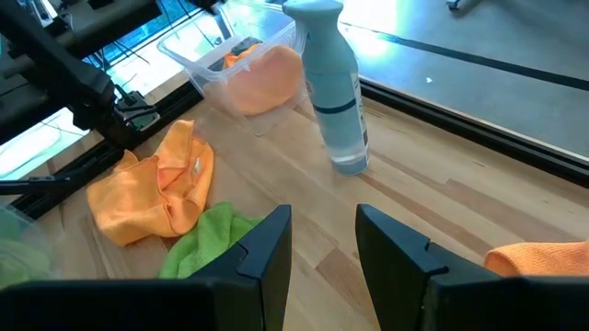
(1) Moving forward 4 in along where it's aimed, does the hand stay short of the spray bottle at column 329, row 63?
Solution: Yep
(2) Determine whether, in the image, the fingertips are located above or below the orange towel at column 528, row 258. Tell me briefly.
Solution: The fingertips appear above the orange towel at column 528, row 258 in the image.
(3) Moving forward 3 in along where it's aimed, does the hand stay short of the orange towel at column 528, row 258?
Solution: Yep
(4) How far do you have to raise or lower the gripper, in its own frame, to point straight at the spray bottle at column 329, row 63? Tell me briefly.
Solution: Move the gripper 47 mm up.
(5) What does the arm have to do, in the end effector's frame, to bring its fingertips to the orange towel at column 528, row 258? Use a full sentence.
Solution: You'd move 209 mm to the right, 128 mm down and 140 mm forward.
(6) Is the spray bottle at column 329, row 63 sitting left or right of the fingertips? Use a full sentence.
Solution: In this image, the spray bottle at column 329, row 63 sits on the gripper's right.
